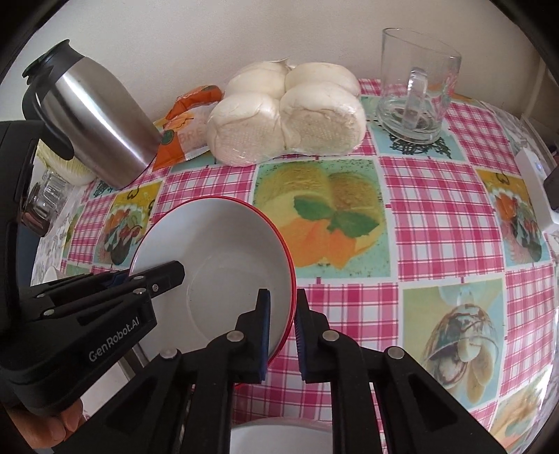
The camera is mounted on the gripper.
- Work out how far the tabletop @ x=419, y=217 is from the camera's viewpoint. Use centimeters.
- 15.1 cm
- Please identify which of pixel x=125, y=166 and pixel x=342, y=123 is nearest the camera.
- Pixel x=342, y=123
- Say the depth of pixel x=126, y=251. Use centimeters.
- 21.1 cm
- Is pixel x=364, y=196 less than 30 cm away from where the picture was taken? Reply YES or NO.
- YES
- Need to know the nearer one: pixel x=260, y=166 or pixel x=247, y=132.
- Pixel x=247, y=132
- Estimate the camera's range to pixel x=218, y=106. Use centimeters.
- 15.4 cm
